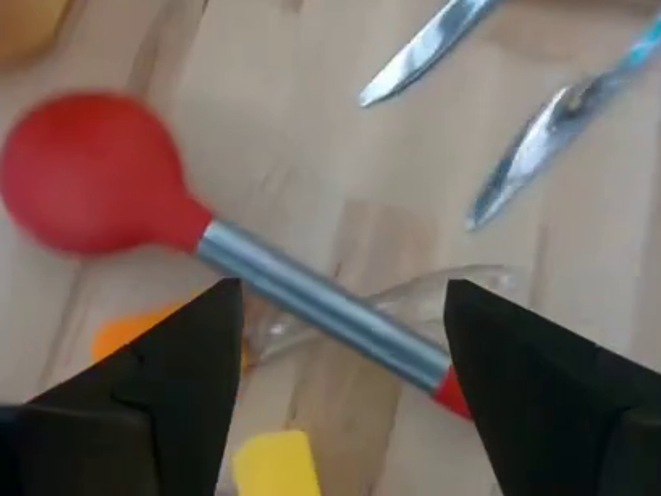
Prompt: Estimate how far from the lens the metal shaft located at x=311, y=299 is. Answer in a sentence.
Response: The metal shaft located at x=311, y=299 has a depth from the camera of 7.6 inches.

Prompt: Relative to my fingertips, how far to the side is the metal shaft located at x=311, y=299? Answer in a sentence.
Response: Laterally, the metal shaft located at x=311, y=299 lies away from the gripper tips by 0.2 inches left.

